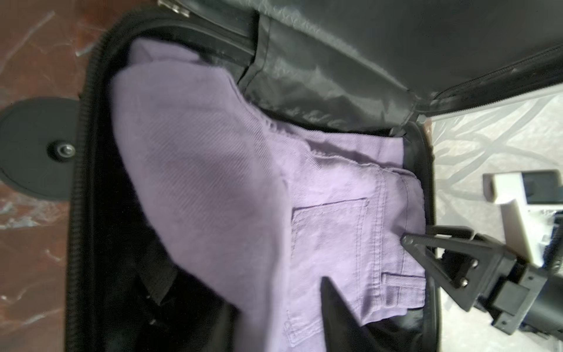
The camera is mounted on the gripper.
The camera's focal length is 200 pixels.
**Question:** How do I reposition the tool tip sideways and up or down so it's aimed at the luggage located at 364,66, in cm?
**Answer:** 8.3cm right; 9.0cm up.

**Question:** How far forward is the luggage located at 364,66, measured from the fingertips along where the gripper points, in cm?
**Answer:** 15.0cm.

